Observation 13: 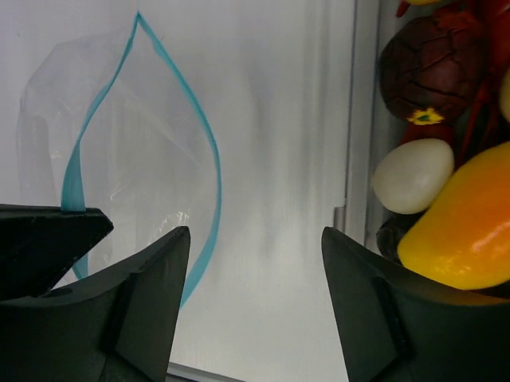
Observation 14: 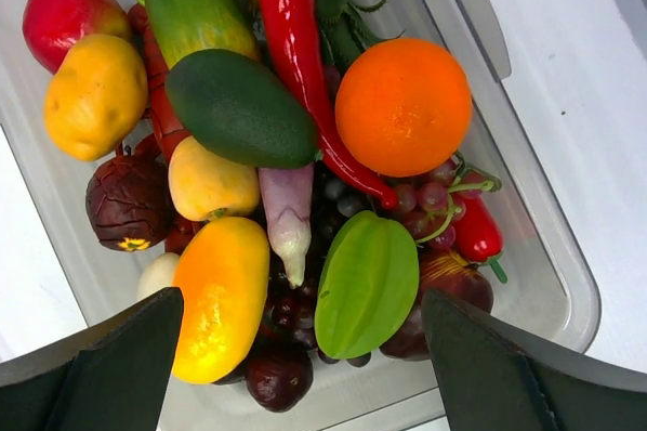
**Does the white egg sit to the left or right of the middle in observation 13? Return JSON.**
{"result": "right"}

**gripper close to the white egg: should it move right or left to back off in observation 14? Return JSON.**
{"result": "right"}

